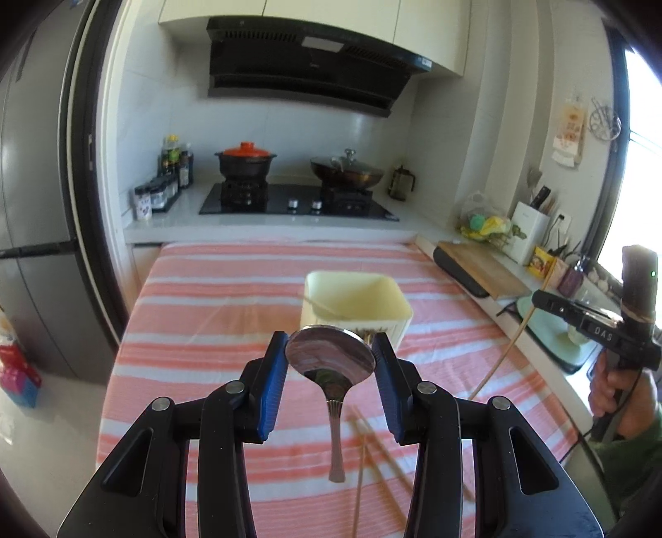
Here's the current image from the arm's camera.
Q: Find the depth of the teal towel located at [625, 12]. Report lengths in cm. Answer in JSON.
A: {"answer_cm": null}
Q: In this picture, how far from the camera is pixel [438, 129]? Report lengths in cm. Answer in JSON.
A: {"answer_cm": 102.2}
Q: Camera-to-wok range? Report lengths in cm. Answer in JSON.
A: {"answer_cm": 90.9}
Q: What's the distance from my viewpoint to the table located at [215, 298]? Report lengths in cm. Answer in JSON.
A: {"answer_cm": 51.1}
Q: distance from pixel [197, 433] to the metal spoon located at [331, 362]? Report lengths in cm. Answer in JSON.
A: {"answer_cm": 7.1}
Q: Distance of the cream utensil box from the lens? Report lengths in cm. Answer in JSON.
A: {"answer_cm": 47.2}
